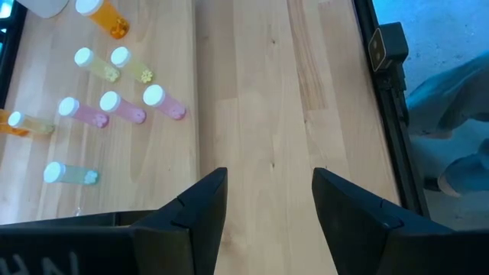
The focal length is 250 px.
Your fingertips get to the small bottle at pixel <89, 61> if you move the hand 23.5 centimeters to the left, 4.1 centimeters up and 26.7 centimeters forward.
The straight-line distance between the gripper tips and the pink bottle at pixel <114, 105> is 27.4 centimeters.
